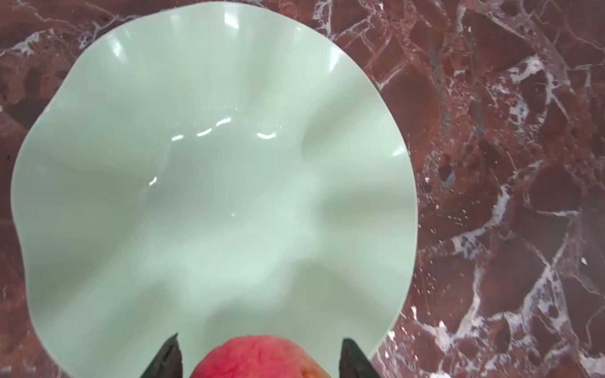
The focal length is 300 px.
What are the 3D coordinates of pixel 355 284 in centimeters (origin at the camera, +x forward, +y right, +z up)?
(20.9, 3.4, -6.0)

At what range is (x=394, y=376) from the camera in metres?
0.258

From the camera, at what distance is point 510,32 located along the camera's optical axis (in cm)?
35.2

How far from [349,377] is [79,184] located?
0.521 feet

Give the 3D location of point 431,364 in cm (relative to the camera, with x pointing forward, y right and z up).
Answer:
(27.1, 10.6, -13.9)

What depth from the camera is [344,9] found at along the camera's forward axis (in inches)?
11.01

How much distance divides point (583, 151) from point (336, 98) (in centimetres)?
32.3

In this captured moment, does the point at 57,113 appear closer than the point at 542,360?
Yes

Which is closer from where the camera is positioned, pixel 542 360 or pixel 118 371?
pixel 118 371

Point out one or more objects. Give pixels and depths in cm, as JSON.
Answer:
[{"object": "pale green fruit bowl", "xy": [215, 180], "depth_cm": 21.3}]

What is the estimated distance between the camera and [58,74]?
0.616 feet

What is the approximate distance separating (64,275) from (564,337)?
428 mm

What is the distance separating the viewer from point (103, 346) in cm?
13.9

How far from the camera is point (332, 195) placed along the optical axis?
0.229m

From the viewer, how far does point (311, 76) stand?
0.667 ft

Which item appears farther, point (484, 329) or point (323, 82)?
point (484, 329)

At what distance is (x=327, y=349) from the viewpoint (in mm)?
186

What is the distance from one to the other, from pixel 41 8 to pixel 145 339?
0.734 ft
